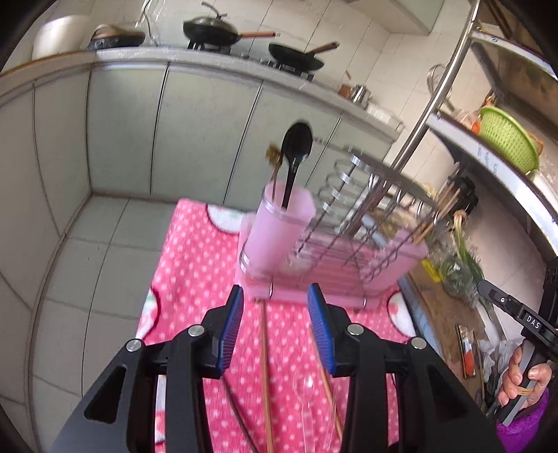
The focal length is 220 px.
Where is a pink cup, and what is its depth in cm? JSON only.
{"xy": [278, 228], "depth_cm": 22.9}
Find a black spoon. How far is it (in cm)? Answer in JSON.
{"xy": [297, 140], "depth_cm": 22.2}
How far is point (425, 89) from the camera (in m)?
0.74
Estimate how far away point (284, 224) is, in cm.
22.2
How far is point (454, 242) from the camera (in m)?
0.50
